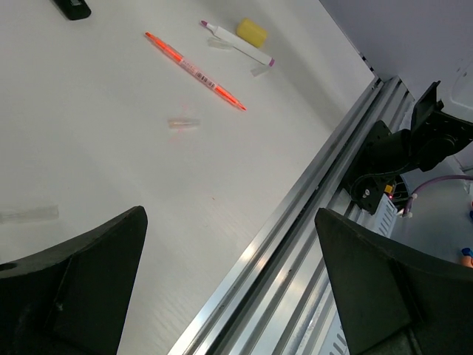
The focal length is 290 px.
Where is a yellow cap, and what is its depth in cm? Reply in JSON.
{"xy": [253, 32], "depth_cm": 39.1}
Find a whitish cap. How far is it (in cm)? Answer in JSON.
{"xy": [183, 124], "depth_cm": 30.0}
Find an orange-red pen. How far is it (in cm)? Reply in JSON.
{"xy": [195, 72], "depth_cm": 32.6}
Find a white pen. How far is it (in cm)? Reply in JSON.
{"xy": [236, 43], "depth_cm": 38.1}
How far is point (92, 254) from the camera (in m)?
0.09
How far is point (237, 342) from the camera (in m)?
0.26
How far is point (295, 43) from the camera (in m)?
0.47
